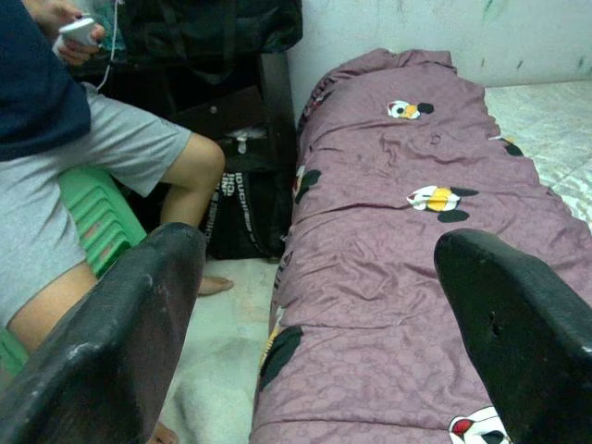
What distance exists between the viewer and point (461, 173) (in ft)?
2.65

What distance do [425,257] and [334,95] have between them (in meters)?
0.76

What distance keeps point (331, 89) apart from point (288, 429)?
3.539ft

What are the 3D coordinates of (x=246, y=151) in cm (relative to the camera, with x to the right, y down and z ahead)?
(-17.1, -22.6, 118.5)

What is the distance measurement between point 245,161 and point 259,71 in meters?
0.27

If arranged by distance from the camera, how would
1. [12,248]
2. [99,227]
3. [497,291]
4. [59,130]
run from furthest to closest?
[99,227]
[59,130]
[12,248]
[497,291]

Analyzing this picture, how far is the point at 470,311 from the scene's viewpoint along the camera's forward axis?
8.6cm

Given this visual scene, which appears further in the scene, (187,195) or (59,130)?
(187,195)

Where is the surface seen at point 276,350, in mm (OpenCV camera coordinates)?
(-34, 179, 524)

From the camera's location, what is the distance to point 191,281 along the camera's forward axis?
9.2 centimetres

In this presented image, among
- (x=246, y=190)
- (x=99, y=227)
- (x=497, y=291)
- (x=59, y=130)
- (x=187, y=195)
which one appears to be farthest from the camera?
(x=246, y=190)

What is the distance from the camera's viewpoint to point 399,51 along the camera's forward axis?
1298 mm

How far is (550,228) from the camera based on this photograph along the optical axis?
62.5 cm

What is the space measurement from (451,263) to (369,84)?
3.936 feet

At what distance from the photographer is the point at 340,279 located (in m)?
0.58

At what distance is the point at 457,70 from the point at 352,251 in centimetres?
93.0

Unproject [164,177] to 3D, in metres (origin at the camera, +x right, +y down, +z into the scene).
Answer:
(-0.328, -0.109, 0.898)

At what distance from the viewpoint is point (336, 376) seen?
0.45m

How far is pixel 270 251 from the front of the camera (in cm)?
125.9

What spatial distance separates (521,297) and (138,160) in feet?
2.88

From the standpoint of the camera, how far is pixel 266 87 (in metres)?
1.07

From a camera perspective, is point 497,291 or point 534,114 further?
point 534,114
